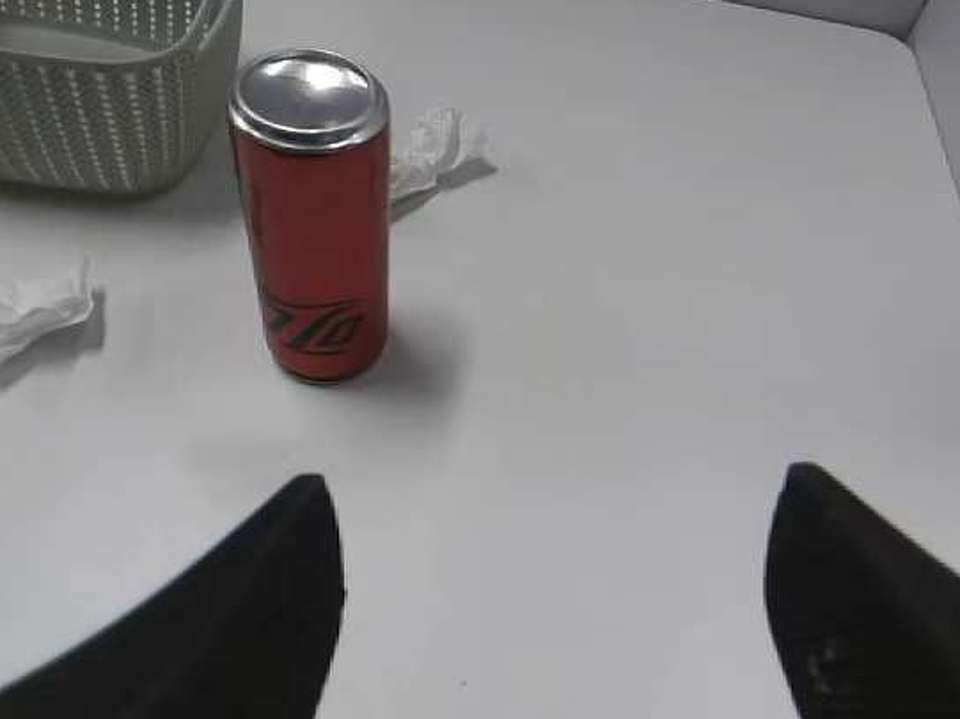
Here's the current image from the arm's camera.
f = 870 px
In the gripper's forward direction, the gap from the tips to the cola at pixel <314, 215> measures 8 inches.
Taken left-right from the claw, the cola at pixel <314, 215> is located 3 inches to the left.
